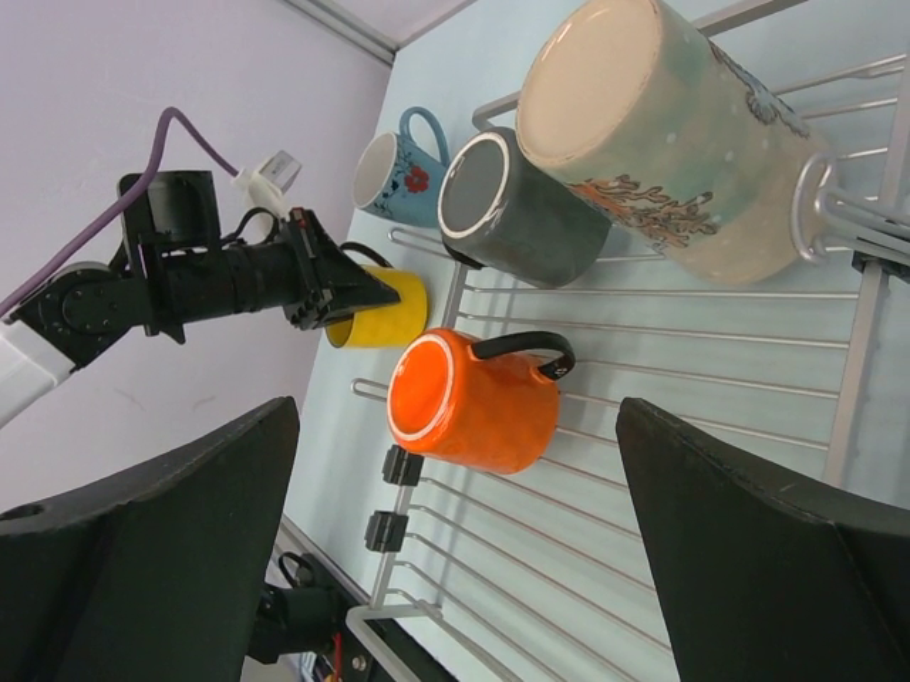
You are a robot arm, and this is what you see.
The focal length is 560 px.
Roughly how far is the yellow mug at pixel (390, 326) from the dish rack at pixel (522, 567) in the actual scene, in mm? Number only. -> 266
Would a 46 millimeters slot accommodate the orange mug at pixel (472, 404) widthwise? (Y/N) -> N
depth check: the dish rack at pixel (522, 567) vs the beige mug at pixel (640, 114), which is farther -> dish rack
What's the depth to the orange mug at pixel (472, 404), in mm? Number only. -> 329
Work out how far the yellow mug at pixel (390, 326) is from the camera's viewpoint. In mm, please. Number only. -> 565
